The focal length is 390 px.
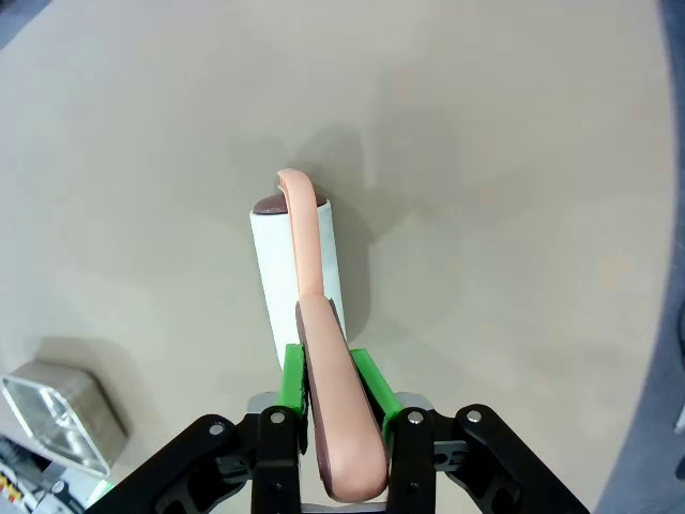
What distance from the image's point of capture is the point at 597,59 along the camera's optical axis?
162mm

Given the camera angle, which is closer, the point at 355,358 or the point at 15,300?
the point at 355,358

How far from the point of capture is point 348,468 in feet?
0.312

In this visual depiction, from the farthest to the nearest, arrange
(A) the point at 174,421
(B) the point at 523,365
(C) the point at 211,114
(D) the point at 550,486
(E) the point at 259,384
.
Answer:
(A) the point at 174,421 > (E) the point at 259,384 > (B) the point at 523,365 > (C) the point at 211,114 > (D) the point at 550,486

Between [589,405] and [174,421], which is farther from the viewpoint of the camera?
[174,421]

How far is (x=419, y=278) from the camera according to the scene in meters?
0.238

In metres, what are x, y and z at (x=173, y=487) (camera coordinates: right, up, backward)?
(-0.041, -0.054, -0.077)

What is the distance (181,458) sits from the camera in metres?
0.084

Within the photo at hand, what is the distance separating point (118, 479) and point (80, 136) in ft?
1.670

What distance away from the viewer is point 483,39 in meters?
0.176

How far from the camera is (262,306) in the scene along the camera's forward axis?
0.272 m

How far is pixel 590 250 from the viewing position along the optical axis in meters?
0.205

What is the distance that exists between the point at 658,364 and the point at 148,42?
0.446m

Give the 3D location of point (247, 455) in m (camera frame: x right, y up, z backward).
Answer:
(-0.026, -0.052, -0.095)

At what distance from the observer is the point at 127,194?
0.861 feet

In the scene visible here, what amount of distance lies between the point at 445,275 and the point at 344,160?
0.093 m

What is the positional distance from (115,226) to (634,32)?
389 millimetres

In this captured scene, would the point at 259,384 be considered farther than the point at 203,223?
Yes

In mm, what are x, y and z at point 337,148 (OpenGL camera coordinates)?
(-3, 67, -218)

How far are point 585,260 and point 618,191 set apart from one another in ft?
0.157

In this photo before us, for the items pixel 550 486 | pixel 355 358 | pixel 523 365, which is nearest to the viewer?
pixel 550 486

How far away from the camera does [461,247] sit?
0.737 ft

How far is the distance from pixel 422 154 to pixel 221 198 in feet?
0.433
